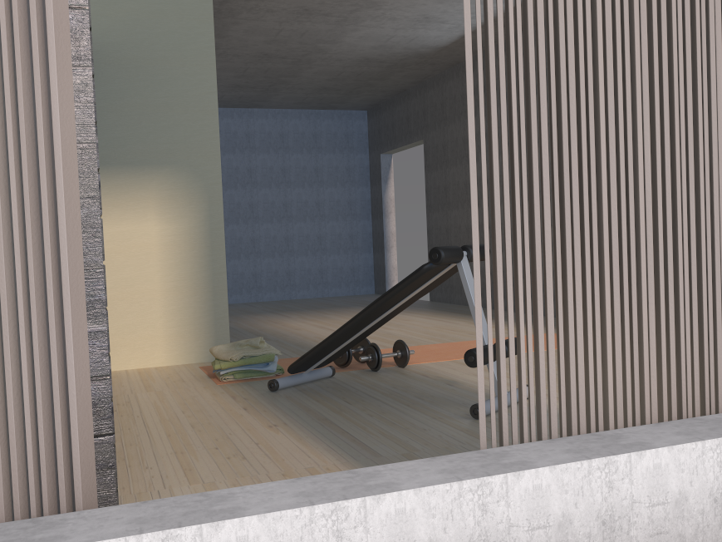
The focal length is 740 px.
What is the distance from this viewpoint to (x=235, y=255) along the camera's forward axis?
34.3 ft

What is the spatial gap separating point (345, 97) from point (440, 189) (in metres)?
2.10

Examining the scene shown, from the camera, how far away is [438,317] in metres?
7.45

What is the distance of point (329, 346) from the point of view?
150 inches

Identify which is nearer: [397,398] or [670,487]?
[670,487]

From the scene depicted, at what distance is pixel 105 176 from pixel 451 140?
4798mm

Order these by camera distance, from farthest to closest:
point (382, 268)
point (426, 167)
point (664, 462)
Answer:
1. point (382, 268)
2. point (426, 167)
3. point (664, 462)

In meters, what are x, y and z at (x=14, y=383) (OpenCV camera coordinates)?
(-0.70, 0.23, 1.46)

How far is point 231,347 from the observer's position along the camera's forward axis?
4.53 meters

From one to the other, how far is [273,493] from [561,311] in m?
0.87

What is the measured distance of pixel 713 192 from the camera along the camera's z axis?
2.09 metres

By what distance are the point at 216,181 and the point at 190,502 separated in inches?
150

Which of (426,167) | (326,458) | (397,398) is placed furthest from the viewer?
(426,167)

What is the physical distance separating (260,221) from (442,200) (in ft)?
9.56

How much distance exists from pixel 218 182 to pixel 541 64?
3.54 m

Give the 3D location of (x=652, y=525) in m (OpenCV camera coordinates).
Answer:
(0.69, 0.61, 1.77)

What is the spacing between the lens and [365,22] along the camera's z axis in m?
6.68

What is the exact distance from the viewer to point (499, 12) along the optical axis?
1833 millimetres

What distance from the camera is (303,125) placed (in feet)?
35.3

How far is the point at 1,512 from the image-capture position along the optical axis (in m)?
1.45

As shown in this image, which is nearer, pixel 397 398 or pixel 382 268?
pixel 397 398

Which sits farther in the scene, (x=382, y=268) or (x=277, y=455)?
(x=382, y=268)

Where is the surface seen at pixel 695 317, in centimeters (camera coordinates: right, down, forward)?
(93, 13, 207)
